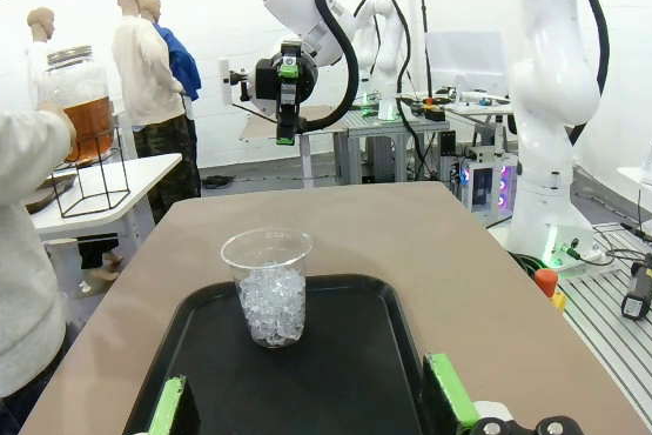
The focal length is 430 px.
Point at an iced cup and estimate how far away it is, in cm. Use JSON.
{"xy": [268, 290], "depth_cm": 39.8}
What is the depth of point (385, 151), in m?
2.72
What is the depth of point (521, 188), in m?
0.74
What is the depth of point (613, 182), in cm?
255.6
